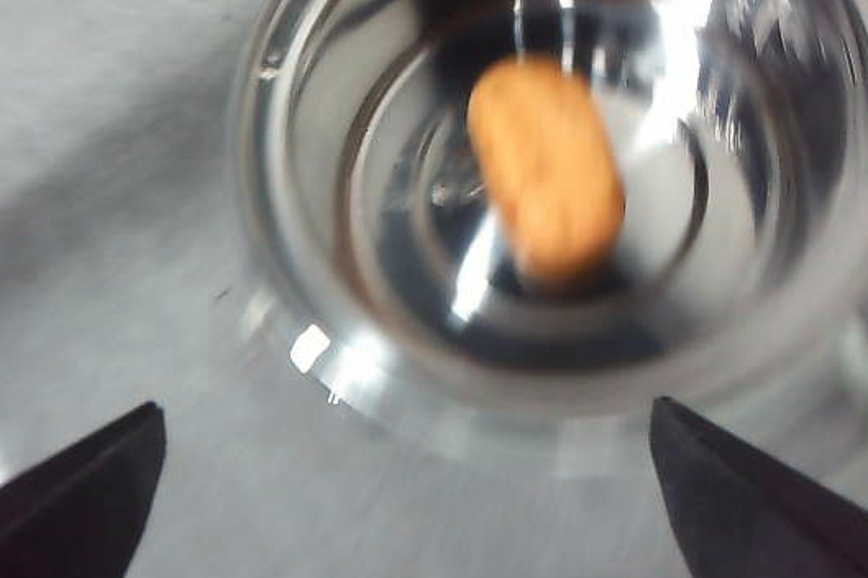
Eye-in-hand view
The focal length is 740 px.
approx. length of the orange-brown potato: 9.5 cm.
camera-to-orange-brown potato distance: 29.2 cm.
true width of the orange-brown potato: 5.0 cm.
